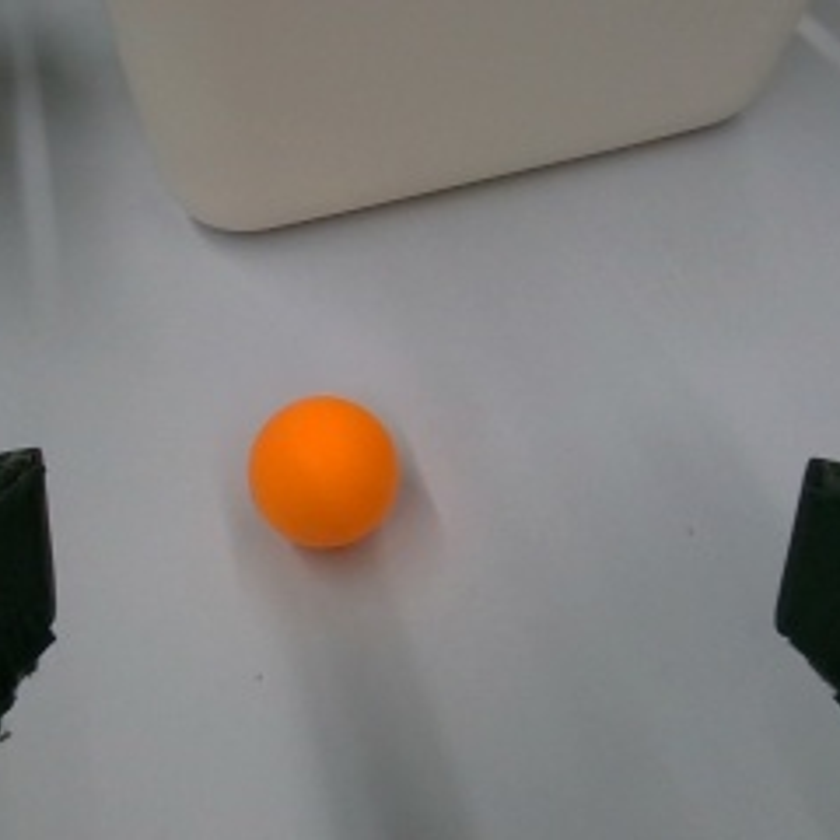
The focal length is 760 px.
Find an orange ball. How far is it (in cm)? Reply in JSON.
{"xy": [320, 463], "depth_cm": 18.6}
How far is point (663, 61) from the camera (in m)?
0.259
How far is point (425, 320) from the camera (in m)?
0.257
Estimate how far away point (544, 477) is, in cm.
22.2
